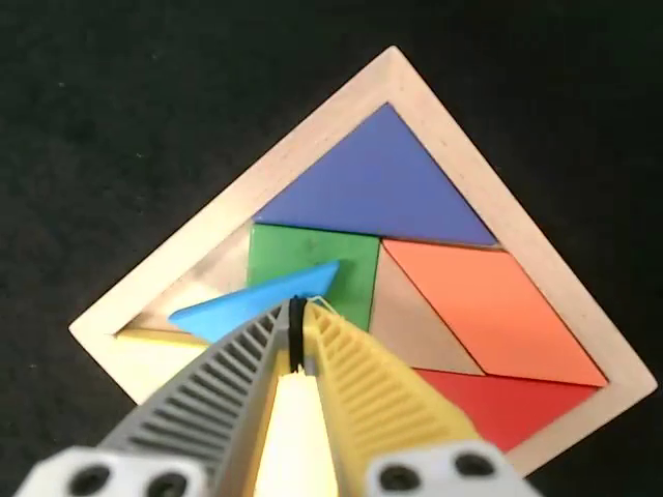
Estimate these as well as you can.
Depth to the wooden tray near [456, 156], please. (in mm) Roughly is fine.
117
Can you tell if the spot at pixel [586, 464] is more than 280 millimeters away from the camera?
Nope.
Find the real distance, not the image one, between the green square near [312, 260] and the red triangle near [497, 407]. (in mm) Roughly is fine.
66
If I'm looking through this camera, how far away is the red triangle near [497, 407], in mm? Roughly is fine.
131
